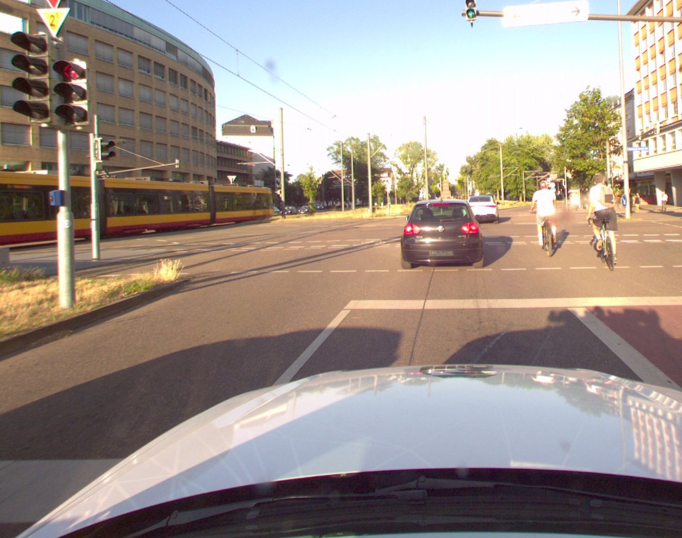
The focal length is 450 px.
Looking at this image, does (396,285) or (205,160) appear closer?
(396,285)

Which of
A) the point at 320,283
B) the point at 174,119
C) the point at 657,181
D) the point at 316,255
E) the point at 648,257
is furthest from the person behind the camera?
the point at 174,119

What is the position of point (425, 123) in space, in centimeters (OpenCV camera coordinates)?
(1009, -1703, 5182)

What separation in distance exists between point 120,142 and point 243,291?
58.6 metres

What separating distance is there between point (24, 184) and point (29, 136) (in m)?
34.1

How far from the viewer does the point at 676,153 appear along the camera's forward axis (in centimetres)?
3596

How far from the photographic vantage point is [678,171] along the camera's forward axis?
40.6m

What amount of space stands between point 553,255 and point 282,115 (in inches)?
1604

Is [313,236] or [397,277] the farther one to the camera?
[313,236]

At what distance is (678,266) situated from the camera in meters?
7.84

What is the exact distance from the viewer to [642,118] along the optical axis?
43.6 meters

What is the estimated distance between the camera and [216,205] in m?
38.5

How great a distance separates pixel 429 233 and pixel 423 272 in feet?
2.55

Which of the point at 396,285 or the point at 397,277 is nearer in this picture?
the point at 396,285

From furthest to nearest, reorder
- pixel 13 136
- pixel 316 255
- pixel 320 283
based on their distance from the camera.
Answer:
pixel 13 136 → pixel 316 255 → pixel 320 283

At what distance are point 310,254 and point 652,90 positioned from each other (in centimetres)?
4697

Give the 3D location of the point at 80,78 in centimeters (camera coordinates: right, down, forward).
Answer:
(-326, -247, 649)

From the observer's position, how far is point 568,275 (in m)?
7.81

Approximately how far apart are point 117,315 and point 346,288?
3.06 meters

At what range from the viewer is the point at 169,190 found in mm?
32716

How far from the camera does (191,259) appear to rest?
13450 millimetres

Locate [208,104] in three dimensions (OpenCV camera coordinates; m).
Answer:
(-21.79, -27.80, 81.13)

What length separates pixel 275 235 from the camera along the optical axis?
2176 cm
